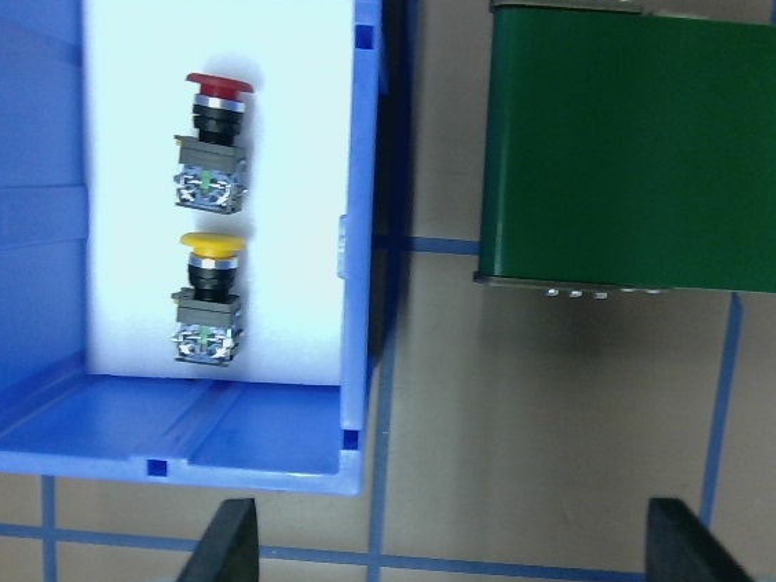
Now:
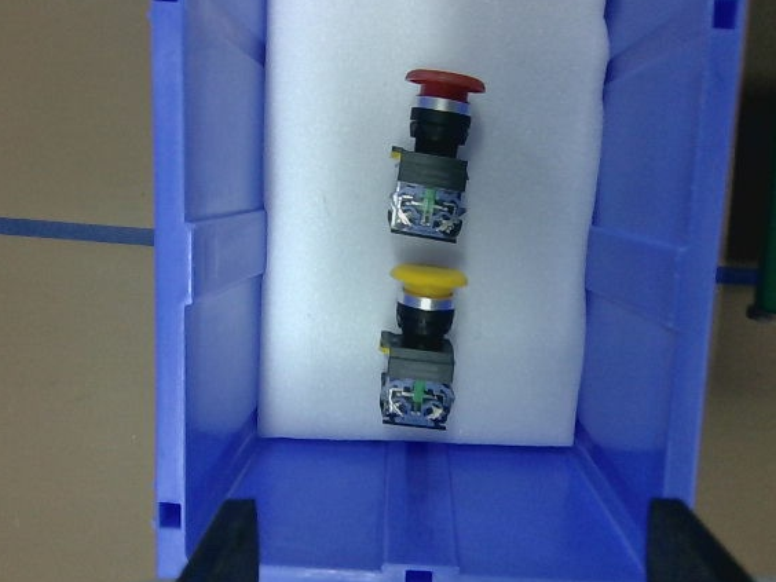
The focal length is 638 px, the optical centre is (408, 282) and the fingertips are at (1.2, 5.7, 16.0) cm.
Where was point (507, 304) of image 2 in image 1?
[289, 266]
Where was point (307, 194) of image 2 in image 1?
[118, 174]
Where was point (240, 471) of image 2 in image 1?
[55, 397]
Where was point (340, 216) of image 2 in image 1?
[148, 192]
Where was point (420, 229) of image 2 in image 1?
[200, 203]
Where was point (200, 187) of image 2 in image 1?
out of view
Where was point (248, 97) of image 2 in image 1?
[57, 93]
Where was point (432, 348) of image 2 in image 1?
[216, 300]
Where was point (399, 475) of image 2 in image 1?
[189, 402]
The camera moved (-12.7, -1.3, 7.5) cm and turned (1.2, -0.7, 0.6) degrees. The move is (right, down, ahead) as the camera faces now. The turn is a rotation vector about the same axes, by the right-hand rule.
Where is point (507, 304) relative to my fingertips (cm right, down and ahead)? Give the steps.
Same point in image 1: (289, 266)
Lens distortion: small
Corrected for the turn = (289, 266) rotated by (-1.2, 0.7, -0.6) degrees = (297, 281)
Shift in x = 297 - 507 = -210 px
Pixels from centre = 297 - 408 = -111 px
Depth = (focal length × move right - pixels from centre × move ahead) / shift = (638 × (-12.7) - (-111) × 7.5) / (-210) = (-8102.6 - (-832.5)) / (-210) = -7270.1 / (-210) = 34.6 cm
Right of the camera = (x - centre x) × depth / focal length = (507 - 408) × 34.6 / 638 = 5.4 cm
Down from the camera = (y - centre y) × depth / focal length = (304 - 282) × 34.6 / 638 = 1.2 cm
Offset = (right, down, depth) - fingertips = (5.4, 1.2, 34.6) - (1.2, 5.7, 16.0) = (4.2, -4.5, 18.6) cm
Between the fingers? no
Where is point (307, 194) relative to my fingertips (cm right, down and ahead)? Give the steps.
Same point in image 1: (118, 174)
Lens distortion: small
Corrected for the turn = (118, 174) rotated by (-1.2, 0.7, -0.6) degrees = (127, 191)
Shift in x = 127 - 307 = -180 px
Pixels from centre = 127 - 408 = -281 px
Depth = (focal length × move right - pixels from centre × move ahead) / shift = (638 × (-12.7) - (-281) × 7.5) / (-180) = (-8102.6 - (-2107.5)) / (-180) = -5995.1 / (-180) = 33.3 cm
Right of the camera = (x - centre x) × depth / focal length = (307 - 408) × 33.3 / 638 = -5.3 cm
Down from the camera = (y - centre y) × depth / focal length = (194 - 282) × 33.3 / 638 = -4.6 cm
Offset = (right, down, depth) - fingertips = (-5.3, -4.6, 33.3) - (1.2, 5.7, 16.0) = (-6.5, -10.3, 17.3) cm
Between the fingers? no
